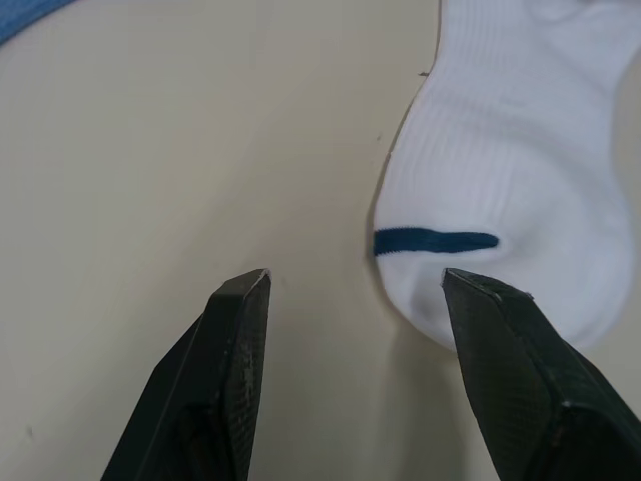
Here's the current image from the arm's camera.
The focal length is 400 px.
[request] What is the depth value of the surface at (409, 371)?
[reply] 0.11 m
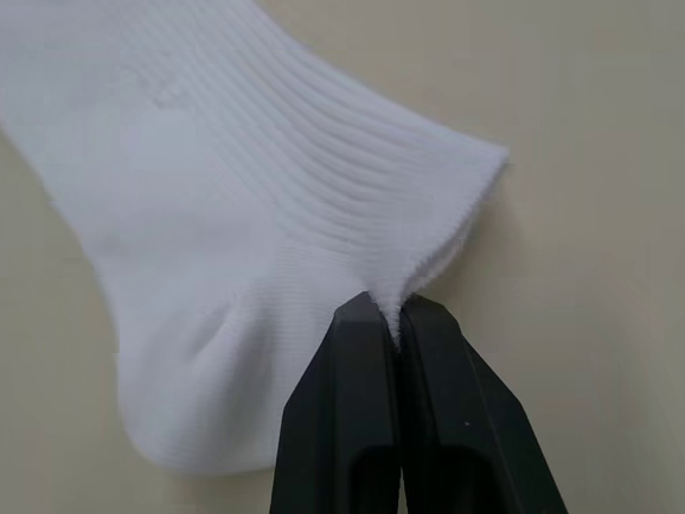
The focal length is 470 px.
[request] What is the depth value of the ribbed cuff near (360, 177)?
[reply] 0.11 m
